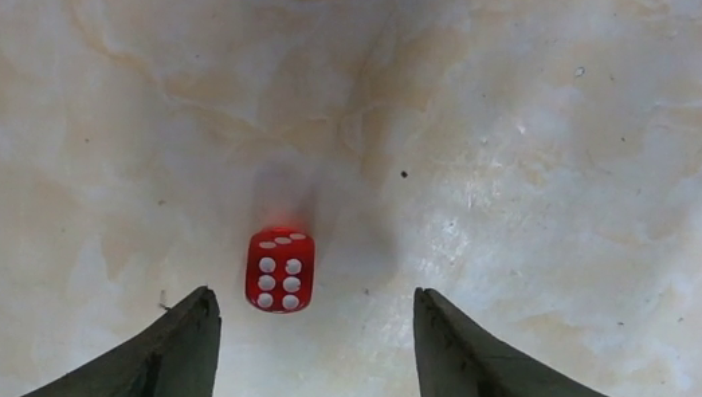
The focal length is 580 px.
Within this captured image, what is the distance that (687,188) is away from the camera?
16.7 cm

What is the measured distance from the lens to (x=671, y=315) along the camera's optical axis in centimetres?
17.9

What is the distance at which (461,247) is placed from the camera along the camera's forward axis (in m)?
0.166

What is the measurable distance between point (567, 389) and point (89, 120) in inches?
4.97

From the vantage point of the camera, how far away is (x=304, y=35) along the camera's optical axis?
0.477 feet

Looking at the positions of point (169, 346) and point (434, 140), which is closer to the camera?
point (169, 346)

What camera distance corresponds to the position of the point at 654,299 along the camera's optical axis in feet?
0.580

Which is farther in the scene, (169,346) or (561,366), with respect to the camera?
(561,366)

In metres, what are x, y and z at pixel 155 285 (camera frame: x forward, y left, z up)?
(0.161, 0.056, -0.025)

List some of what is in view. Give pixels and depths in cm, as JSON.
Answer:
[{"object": "beige marbled tabletop", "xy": [610, 106], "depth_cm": 15.8}]

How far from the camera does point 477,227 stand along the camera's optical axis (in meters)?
0.165

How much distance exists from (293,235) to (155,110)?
4.8cm

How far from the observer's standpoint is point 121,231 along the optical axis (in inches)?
6.14

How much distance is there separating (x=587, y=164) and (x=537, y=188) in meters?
0.015

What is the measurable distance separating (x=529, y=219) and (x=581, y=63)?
0.043 meters

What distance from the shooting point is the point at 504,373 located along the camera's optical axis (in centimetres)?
9.0

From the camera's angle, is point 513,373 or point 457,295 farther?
point 457,295

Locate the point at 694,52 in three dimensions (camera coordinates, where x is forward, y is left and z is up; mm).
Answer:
(155, -88, 37)
